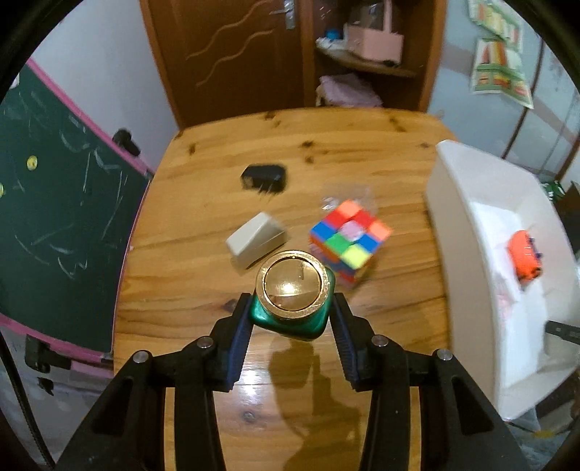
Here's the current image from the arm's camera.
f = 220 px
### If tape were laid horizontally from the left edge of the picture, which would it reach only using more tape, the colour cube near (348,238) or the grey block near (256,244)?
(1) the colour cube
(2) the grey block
(1)

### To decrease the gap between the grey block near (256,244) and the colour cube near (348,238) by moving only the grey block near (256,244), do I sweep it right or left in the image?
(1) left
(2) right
(2)

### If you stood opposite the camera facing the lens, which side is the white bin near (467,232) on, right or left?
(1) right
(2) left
(2)

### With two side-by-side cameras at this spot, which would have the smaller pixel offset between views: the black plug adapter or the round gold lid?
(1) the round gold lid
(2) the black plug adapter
(2)

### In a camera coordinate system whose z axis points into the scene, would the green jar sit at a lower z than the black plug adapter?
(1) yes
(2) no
(1)

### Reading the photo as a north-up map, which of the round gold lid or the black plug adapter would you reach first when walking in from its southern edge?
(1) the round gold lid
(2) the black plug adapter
(1)

